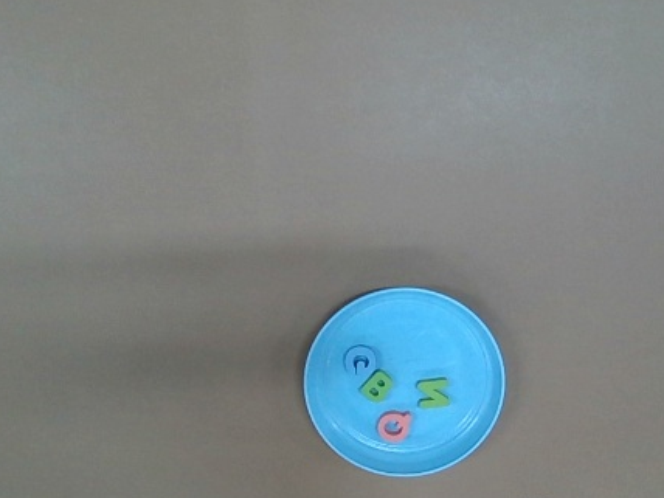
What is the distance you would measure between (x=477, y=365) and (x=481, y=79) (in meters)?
0.274

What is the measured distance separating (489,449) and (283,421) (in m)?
0.218

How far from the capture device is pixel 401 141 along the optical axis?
568 millimetres

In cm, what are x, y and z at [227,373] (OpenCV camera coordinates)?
(-10.6, 12.7, 61.7)

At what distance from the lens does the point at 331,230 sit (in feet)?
1.924

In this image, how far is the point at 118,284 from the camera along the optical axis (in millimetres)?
612

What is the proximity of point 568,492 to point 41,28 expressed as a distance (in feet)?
2.266

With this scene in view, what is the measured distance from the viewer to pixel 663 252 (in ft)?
1.838

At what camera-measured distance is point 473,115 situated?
558 mm

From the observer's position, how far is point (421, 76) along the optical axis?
0.558m

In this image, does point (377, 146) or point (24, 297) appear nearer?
point (377, 146)

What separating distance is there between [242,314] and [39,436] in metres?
0.261

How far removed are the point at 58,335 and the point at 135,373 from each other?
85 millimetres

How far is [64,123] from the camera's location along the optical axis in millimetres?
593

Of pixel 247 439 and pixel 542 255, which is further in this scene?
pixel 247 439

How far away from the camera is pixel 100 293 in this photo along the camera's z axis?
0.616m

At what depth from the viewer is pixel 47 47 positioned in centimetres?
58.3

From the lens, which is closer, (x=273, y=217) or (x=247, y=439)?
(x=273, y=217)

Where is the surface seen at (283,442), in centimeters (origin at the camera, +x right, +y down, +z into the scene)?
(-5.1, 20.4, 62.4)

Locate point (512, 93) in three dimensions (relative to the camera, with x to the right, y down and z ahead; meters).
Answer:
(0.167, -0.143, 0.552)

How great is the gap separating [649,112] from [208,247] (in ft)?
1.432
